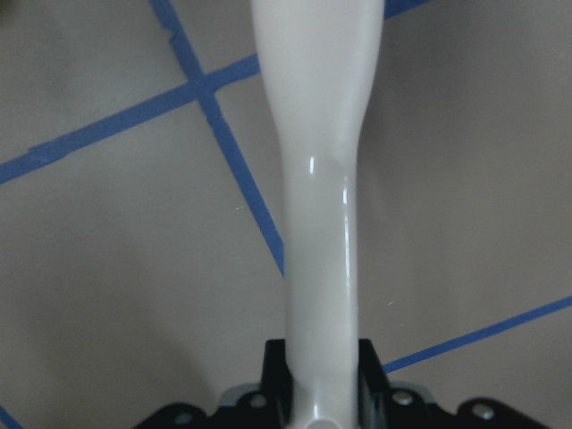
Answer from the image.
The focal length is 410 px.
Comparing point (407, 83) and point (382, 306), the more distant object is point (382, 306).
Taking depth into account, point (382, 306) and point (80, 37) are 25.5 cm apart.
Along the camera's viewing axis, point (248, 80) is 22.9 cm out.
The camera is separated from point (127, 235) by 25.9 cm.
